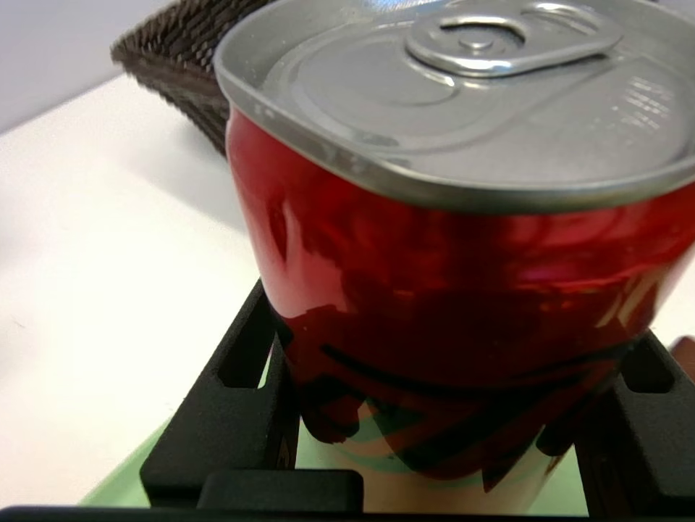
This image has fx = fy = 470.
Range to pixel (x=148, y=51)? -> 12.8 in.
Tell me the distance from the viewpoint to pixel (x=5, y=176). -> 17.5 in.
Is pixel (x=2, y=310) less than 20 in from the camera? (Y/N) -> Y.
